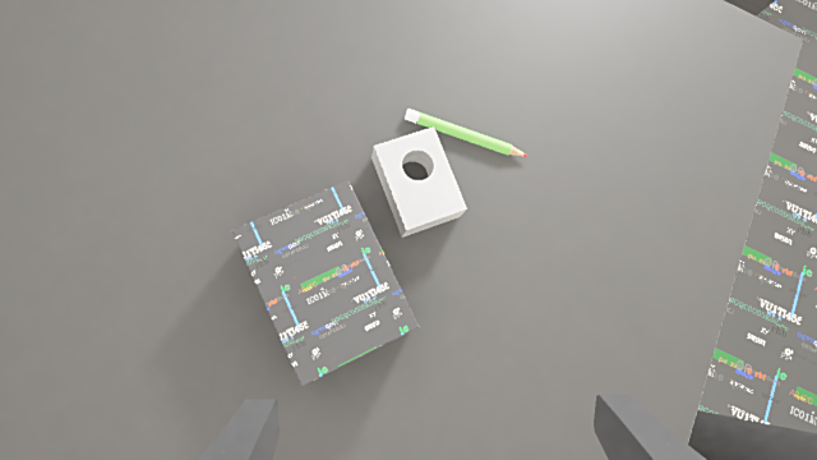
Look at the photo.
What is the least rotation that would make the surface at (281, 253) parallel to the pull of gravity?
90 degrees.

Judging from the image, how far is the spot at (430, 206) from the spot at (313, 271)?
110 mm.

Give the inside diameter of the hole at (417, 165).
27 mm.

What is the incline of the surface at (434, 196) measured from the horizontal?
0 degrees.

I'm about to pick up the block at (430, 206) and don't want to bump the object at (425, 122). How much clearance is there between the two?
10 mm.

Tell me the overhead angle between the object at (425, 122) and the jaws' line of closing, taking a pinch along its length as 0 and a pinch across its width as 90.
18 degrees.

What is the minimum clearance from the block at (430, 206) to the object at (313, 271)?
27 mm.

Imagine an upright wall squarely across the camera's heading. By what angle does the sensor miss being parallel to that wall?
76 degrees.

